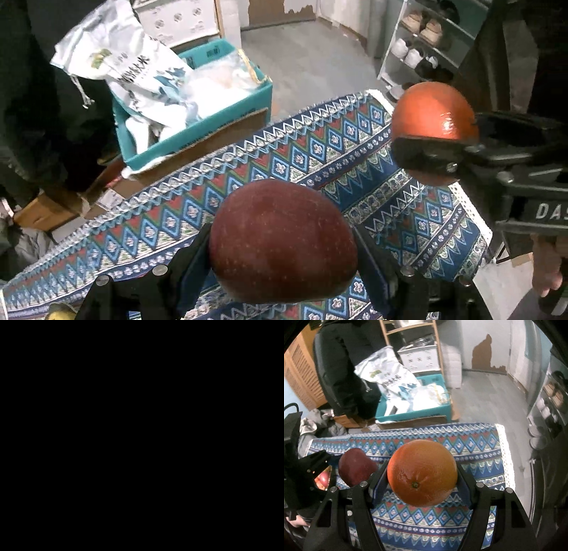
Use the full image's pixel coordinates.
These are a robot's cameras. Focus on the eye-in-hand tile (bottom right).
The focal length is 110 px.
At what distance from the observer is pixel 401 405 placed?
507 millimetres

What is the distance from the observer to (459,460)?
0.962 ft

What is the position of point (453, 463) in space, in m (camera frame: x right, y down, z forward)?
(0.027, 0.024, 0.087)

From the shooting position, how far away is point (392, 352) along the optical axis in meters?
0.423

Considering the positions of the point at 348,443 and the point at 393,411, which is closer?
the point at 348,443

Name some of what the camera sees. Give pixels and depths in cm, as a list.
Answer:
- orange (422, 473): 7.6 cm

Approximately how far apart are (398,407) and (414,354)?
318mm

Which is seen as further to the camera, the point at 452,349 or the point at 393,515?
the point at 452,349

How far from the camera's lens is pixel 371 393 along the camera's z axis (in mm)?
561

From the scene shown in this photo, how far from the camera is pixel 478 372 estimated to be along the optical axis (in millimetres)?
1156

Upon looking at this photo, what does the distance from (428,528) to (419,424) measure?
0.418 metres

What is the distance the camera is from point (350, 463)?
0.435 ft

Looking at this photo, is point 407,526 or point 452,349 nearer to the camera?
point 407,526

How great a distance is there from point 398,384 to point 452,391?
0.687 meters

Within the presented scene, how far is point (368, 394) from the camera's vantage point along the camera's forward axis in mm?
583

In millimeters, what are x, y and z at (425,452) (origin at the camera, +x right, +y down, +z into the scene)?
(3, 14, 83)

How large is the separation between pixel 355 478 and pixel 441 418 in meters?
0.417

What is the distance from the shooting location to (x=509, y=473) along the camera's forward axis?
8.20 inches
